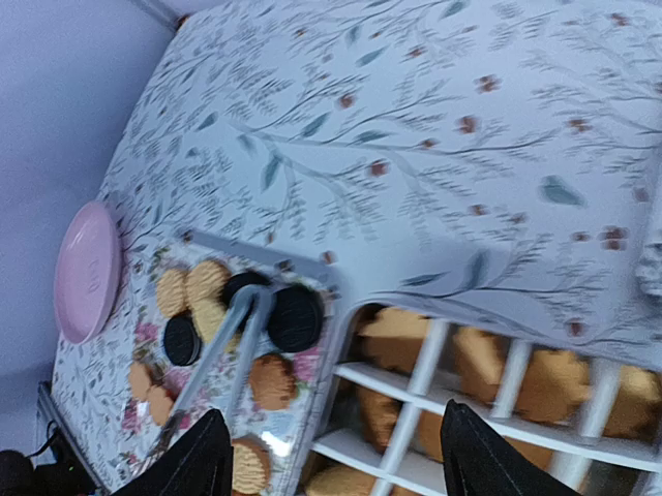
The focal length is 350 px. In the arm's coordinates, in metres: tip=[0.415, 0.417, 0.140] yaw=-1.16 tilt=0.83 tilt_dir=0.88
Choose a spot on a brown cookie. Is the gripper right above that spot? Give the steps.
Brown cookie: pixel (272, 381)
Spot straight below the gripper: (406, 390)
Error right in the picture ≈ -0.112 m
Error up in the picture ≈ -0.004 m
Picture right, in the arm's axes = (cos(yaw), sin(yaw)) = (cos(-1.16), sin(-1.16)) = (0.399, -0.917)
Picture up, in the arm's axes = (-sin(yaw), cos(yaw)) = (0.917, 0.399)
Move = error right × picture right + error up × picture up = -0.112 × (0.399, -0.917) + (-0.004) × (0.917, 0.399) = (-0.048, 0.101) m
Goal = tip + move = (0.415, 0.417) + (-0.048, 0.101) = (0.367, 0.518) m
Distance to move = √((-0.048)² + 0.101²) = 0.112 m
Lined up (within 0.02 m)? 0.112 ≥ 0.02, so no
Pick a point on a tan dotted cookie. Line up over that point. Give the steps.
Tan dotted cookie: pixel (171, 286)
Spot straight below the gripper: (406, 390)
Error right in the picture ≈ -0.228 m
Error up in the picture ≈ 0.075 m
Picture right, in the arm's axes = (cos(yaw), sin(yaw)) = (cos(-1.16), sin(-1.16)) = (0.399, -0.917)
Picture up, in the arm's axes = (-sin(yaw), cos(yaw)) = (0.917, 0.399)
Move = error right × picture right + error up × picture up = -0.228 × (0.399, -0.917) + 0.075 × (0.917, 0.399) = (-0.022, 0.239) m
Goal = tip + move = (0.415, 0.417) + (-0.022, 0.239) = (0.393, 0.656) m
Distance to move = √((-0.022)² + 0.239²) = 0.240 m
Lined up to begin with (within 0.02 m)? 0.240 ≥ 0.02, so no
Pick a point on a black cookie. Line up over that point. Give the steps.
Black cookie: pixel (297, 315)
Spot straight below the gripper: (406, 390)
Error right in the picture ≈ -0.086 m
Error up in the picture ≈ 0.045 m
Picture right, in the arm's axes = (cos(yaw), sin(yaw)) = (cos(-1.16), sin(-1.16)) = (0.399, -0.917)
Picture up, in the arm's axes = (-sin(yaw), cos(yaw)) = (0.917, 0.399)
Move = error right × picture right + error up × picture up = -0.086 × (0.399, -0.917) + 0.045 × (0.917, 0.399) = (0.007, 0.097) m
Goal = tip + move = (0.415, 0.417) + (0.007, 0.097) = (0.422, 0.514) m
Distance to move = √(0.007² + 0.097²) = 0.097 m
Lined up to begin with (within 0.02 m)? 0.097 ≥ 0.02, so no
